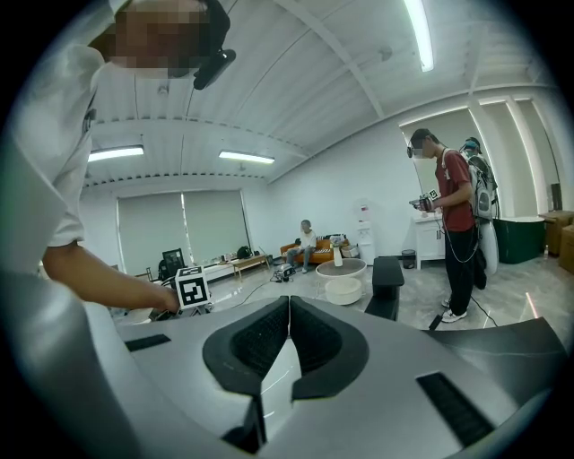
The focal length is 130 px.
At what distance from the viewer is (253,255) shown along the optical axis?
3850 millimetres

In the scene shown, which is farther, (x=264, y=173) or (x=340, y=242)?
(x=264, y=173)

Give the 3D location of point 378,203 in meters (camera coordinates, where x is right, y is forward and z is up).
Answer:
(1.758, 2.382, 0.517)

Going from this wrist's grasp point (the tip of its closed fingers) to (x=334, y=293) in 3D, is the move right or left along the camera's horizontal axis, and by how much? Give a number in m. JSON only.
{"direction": "right", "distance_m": 0.512}

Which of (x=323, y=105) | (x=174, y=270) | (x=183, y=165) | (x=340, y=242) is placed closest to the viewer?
(x=340, y=242)

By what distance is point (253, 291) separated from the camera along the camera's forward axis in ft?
7.861

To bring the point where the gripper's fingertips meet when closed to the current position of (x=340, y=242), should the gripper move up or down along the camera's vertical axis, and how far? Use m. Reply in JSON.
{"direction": "down", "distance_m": 0.092}

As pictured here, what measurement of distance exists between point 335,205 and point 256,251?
2.485 metres

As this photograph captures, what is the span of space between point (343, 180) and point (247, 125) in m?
2.252

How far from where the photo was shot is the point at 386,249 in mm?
2364

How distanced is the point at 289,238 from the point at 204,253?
101.83 inches

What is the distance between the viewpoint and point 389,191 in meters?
2.198

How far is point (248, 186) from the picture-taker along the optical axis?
14.061 feet

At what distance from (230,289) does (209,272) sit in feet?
3.267

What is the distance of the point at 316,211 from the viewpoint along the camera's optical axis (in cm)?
351.4

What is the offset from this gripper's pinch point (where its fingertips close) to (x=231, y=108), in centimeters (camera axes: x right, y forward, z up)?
(-85.6, 140.0, 184.3)

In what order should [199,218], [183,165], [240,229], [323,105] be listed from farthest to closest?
[240,229] > [199,218] > [183,165] > [323,105]

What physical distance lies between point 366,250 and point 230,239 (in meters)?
3.631

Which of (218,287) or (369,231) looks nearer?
(369,231)

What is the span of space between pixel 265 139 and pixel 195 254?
3.369m

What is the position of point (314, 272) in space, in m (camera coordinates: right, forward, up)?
(0.519, 2.822, -0.911)

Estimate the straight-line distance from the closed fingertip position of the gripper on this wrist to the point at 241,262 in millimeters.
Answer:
3455

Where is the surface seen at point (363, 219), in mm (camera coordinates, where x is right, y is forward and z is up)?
(1416, 2421, 208)

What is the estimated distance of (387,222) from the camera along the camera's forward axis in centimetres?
230.3

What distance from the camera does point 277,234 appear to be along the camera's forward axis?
4774 mm

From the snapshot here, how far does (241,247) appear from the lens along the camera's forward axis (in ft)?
13.139
